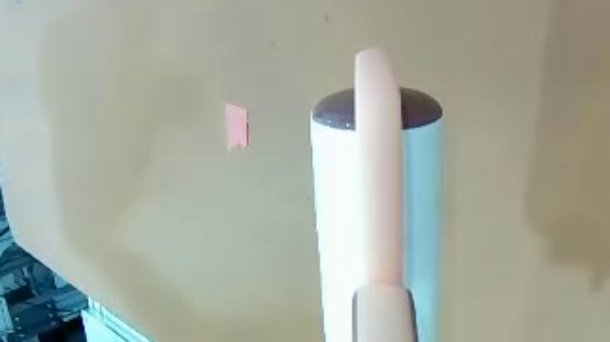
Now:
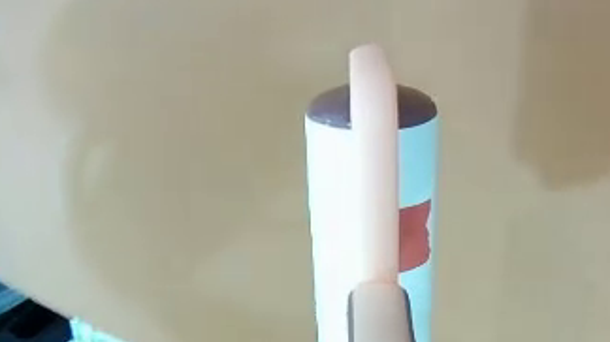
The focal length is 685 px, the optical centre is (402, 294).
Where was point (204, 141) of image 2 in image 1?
[118, 123]
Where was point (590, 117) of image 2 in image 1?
[299, 76]
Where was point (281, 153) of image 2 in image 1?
[153, 128]
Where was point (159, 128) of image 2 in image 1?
[97, 115]
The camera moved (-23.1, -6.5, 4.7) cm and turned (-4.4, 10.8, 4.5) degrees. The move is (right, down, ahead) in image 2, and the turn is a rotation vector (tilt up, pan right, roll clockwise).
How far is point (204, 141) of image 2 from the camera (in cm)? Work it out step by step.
In image 1: (118, 123)
Lens distortion: too large to triangulate
Depth: about 44.4 cm
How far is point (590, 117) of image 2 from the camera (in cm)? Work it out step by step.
In image 1: (299, 76)
Lens distortion: too large to triangulate
Depth: about 31.0 cm
